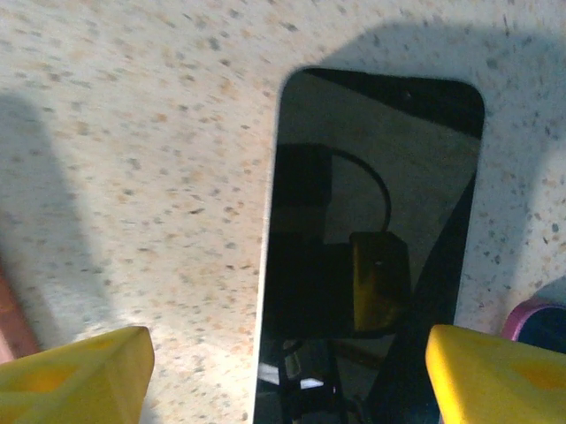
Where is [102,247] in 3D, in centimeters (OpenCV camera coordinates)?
(-6.8, 1.2, 12.9)

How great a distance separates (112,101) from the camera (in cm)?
12.4

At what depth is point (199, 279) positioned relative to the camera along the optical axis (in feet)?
0.43

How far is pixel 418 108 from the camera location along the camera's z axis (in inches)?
4.90

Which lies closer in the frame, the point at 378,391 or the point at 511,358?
the point at 511,358

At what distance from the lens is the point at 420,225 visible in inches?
5.05

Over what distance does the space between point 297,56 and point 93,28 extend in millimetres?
74

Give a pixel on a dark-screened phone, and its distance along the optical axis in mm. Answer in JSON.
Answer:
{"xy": [371, 203], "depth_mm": 128}

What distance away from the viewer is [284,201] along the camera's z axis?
12.7 cm

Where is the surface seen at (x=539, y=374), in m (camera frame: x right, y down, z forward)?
(0.052, 0.033, 0.071)

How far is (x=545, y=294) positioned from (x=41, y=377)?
16.3cm

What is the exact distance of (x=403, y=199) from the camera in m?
0.13

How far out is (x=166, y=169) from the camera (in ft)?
0.41

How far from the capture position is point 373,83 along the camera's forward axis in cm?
12.3

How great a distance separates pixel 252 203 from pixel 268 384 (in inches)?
2.77

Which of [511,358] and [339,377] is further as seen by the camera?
[339,377]

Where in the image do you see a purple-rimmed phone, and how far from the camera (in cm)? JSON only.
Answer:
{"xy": [535, 322], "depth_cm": 12.2}

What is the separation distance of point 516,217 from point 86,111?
0.16 metres
